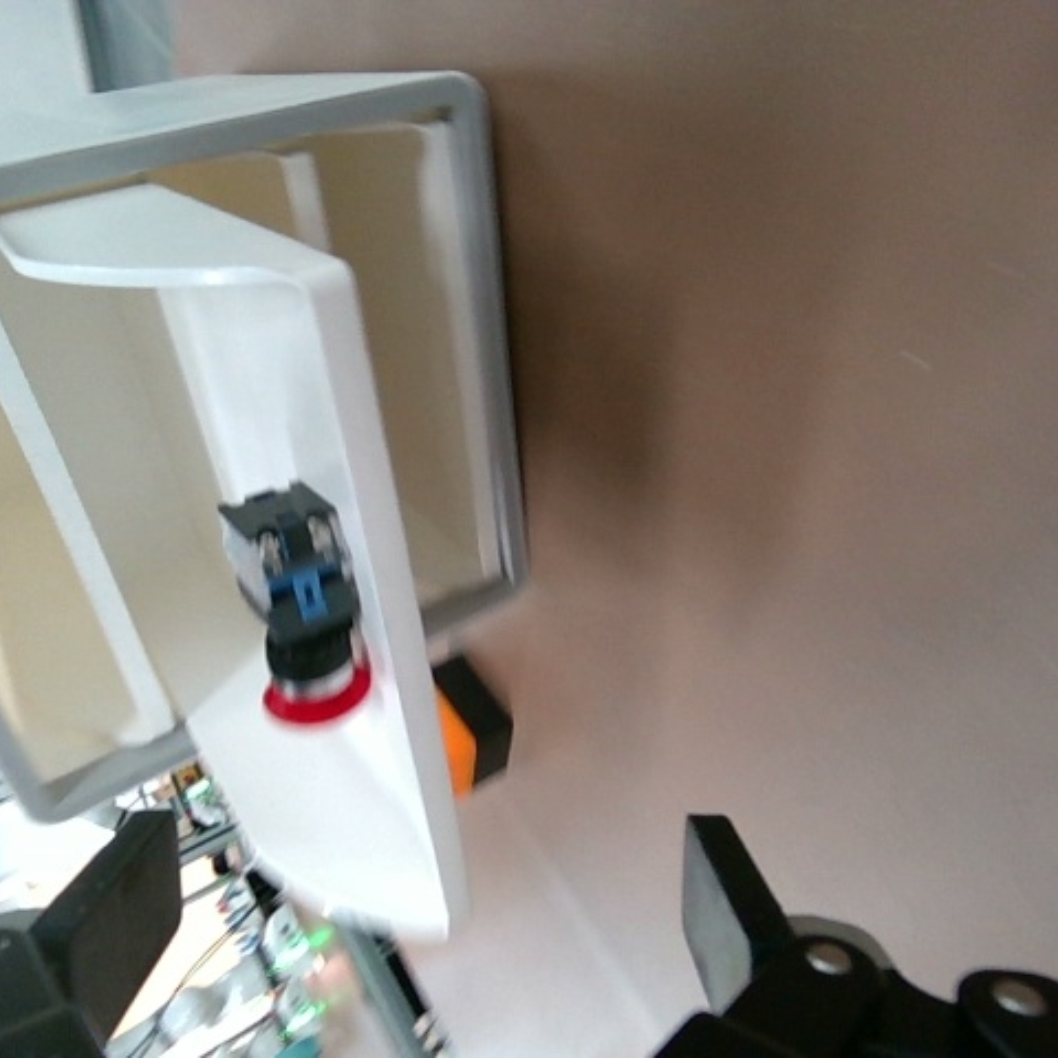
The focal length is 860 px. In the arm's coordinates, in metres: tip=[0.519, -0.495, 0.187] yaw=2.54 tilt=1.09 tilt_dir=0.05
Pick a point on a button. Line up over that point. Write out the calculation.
Button: pixel (307, 640)
Spot straight below the gripper: (996, 521)
Offset right in the picture ≈ -0.115 m
Offset up in the picture ≈ -0.044 m
Picture right, in the arm's axes = (cos(yaw), sin(yaw)) = (cos(2.54), sin(2.54)) = (-0.824, 0.566)
Picture up, in the arm's axes = (-sin(yaw), cos(yaw)) = (-0.566, -0.824)
Move = offset right * picture right + offset up * picture up = -0.115 * (-0.824, 0.566) + (-0.044) * (-0.566, -0.824) = (0.120, -0.029) m
Target = tip + move = (0.519, -0.495) + (0.120, -0.029) = (0.639, -0.524) m
Distance to move = sqrt(0.120^2 + (-0.029)^2) = 0.123 m
Lined up to begin with (within 0.02 m)? 0.123 >= 0.02, so no
